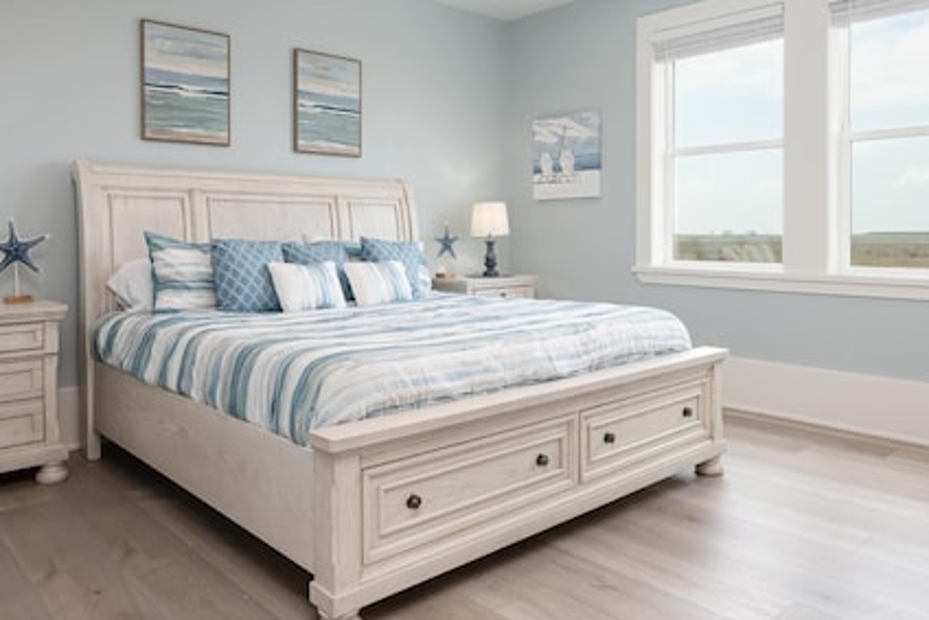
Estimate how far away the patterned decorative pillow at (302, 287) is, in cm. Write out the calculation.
Opposite edges: (273, 286), (342, 286)
True size ≈ 32.5 cm
Size in pixels = 342 − 273 = 69 px
Focal length ≈ 720 px
Depth = focal length × true size / size in pixels = 720 × 32.5 / 69 = 339.1 cm
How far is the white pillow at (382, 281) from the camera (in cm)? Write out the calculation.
Opposite edges: (347, 283), (411, 284)
True size ≈ 32.7 cm
Size in pixels = √((411 − 347)² + (284 − 283)²) = 64 px
Depth = focal length × true size / size in pixels = 720 × 32.7 / 64 = 367.9 cm
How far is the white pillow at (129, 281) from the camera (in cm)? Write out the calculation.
Opposite edges: (143, 257), (143, 311)
True size ≈ 25.7 cm
Size in pixels = 311 − 257 = 54 px
Depth = focal length × true size / size in pixels = 720 × 25.7 / 54 = 342.7 cm
